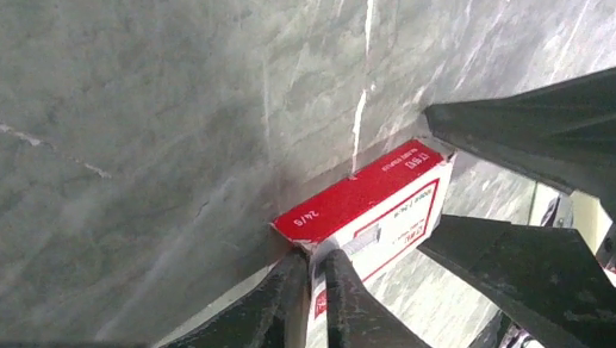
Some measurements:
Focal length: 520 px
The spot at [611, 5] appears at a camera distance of 11.5 inches.
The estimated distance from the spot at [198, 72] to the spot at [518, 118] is 4.5 inches.
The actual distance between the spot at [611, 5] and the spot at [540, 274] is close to 7.7 inches.
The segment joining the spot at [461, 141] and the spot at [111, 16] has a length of 4.6 inches.
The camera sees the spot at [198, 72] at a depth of 4.0 inches.
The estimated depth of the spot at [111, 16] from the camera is 3.3 inches.
